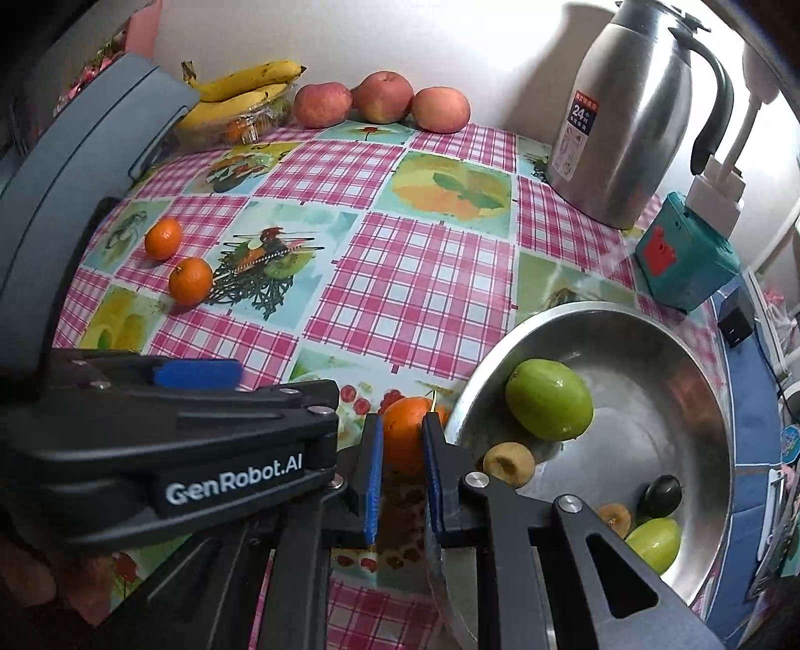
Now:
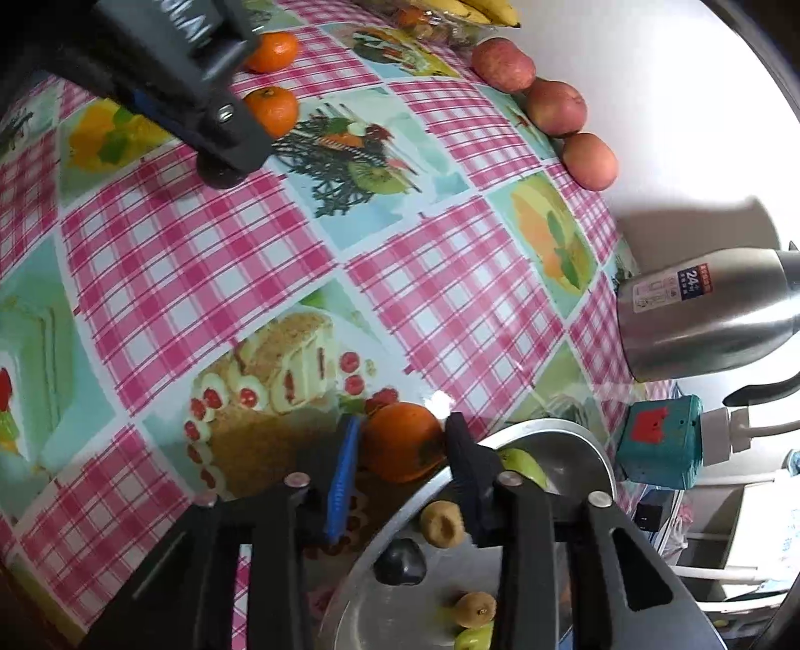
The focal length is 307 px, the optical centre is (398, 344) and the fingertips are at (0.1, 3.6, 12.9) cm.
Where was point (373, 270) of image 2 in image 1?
[324, 323]
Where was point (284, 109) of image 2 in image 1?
[197, 271]
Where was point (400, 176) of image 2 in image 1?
[302, 249]
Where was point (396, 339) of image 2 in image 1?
[370, 355]
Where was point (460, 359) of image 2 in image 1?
[432, 333]
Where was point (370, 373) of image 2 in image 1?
[367, 391]
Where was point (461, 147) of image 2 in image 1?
[332, 193]
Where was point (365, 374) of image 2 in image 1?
[365, 394]
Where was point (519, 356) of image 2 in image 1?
[485, 295]
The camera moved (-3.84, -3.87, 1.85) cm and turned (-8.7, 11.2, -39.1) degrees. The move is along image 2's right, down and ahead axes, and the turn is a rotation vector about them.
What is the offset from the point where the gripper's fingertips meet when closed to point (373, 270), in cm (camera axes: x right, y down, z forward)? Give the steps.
Match in image 1: (324, 323)
Lens distortion: small
Without the rotation = (324, 323) rotated by (8.7, -11.2, 39.1) degrees = (307, 208)
Parallax in x = 307 - 373 = -66 px
Pixels from centre = 307 - 398 = -91 px
Depth = (focal length × move right - pixels from centre × move ahead) / parallax = (307 × (-3.84) - (-91) × 1.85) / (-66) = (-1178.88 - (-168.35)) / (-66) = -1010.53 / (-66) = 15.3 cm
Right of the camera = (x - centre x) × depth / focal length = (373 - 398) × 15.3 / 307 = -1.2 cm
Down from the camera = (y - centre y) × depth / focal length = (270 - 344) × 15.3 / 307 = -3.7 cm
From the fingertips = (right, down, depth) - fingertips = (-1.2, -3.7, 15.3) - (0.1, 3.6, 12.9) = (-1.3, -7.3, 2.4) cm
Between the fingers? no
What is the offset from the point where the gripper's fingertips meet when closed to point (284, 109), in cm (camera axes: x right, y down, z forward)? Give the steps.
Match in image 1: (197, 271)
Lens distortion: noticeable, but triangulation still works here
Without the rotation = (197, 271) rotated by (8.7, -11.2, 39.1) degrees = (217, 44)
Parallax in x = 217 - 284 = -67 px
Pixels from centre = 217 - 398 = -181 px
Depth = (focal length × move right - pixels from centre × move ahead) / parallax = (307 × (-3.84) - (-181) × 1.85) / (-67) = (-1178.88 - (-334.85)) / (-67) = -844.03 / (-67) = 12.6 cm
Right of the camera ≈ -6.4 cm
Down from the camera ≈ -13.2 cm
From the fingertips = (right, down, depth) - fingertips = (-6.4, -13.2, 12.6) - (0.1, 3.6, 12.9) = (-6.5, -16.8, -0.3) cm
Between the fingers? no
